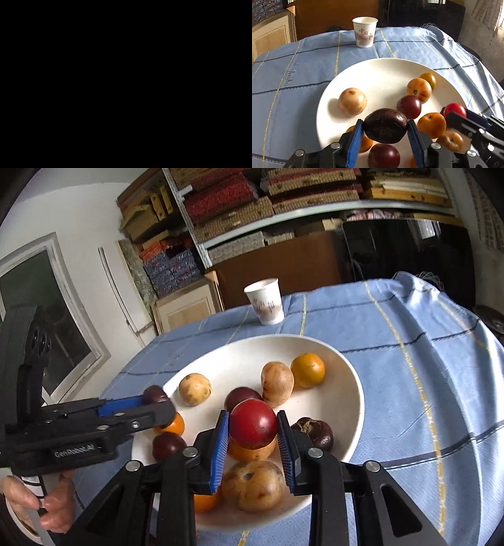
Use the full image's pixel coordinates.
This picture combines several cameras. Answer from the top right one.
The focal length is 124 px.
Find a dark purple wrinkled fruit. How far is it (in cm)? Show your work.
Pixel: (386, 128)
Edges: (363, 122), (406, 128)
Size in pixels = sqrt((406 - 363)**2 + (128 - 122)**2) = 43 px
Actual size ~ 4.1 cm
Depth = focal length * actual size / size in pixels = 124 * 4.1 / 43 = 11.8 cm
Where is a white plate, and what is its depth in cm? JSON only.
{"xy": [379, 72], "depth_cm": 25.9}
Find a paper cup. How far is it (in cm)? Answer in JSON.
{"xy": [365, 32], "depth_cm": 31.6}
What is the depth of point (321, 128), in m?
0.146
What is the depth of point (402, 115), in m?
0.119
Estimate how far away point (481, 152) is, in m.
0.082
